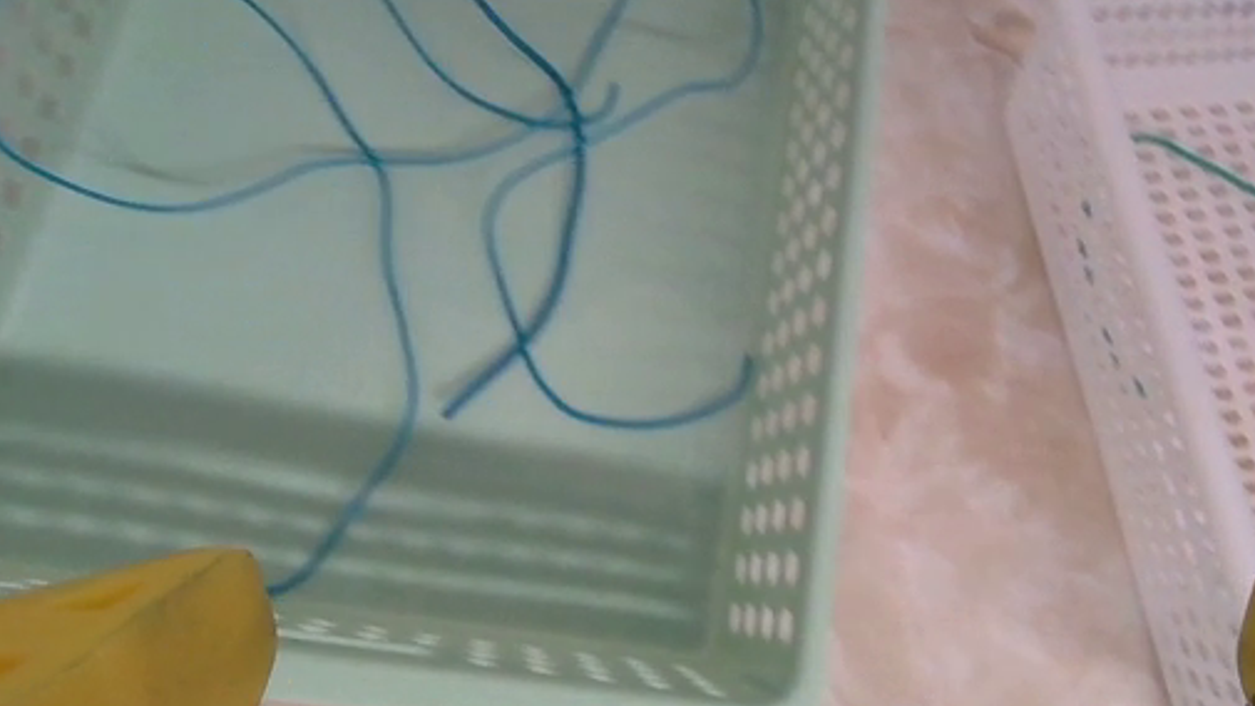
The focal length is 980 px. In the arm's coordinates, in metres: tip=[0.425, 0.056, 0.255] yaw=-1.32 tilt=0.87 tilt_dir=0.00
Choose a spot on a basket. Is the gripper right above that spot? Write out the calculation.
Basket: pixel (187, 379)
Where the gripper would land: (537, 625)
Error right in the picture ≈ -0.114 m
Error up in the picture ≈ 0.068 m
Picture right, in the arm's axes = (cos(yaw), sin(yaw)) = (cos(-1.32), sin(-1.32)) = (0.248, -0.969)
Picture up, in the arm's axes = (-sin(yaw), cos(yaw)) = (0.969, 0.248)
Move = error right · picture right + error up · picture up = -0.114 · (0.248, -0.969) + 0.068 · (0.969, 0.248) = (0.038, 0.127) m
Target = tip + move = (0.425, 0.056) + (0.038, 0.127) = (0.463, 0.183) m
Length of the move = √(0.038² + 0.127²) = 0.133 m
Lined up (within 0.02 m)? 0.133 ≥ 0.02, so no
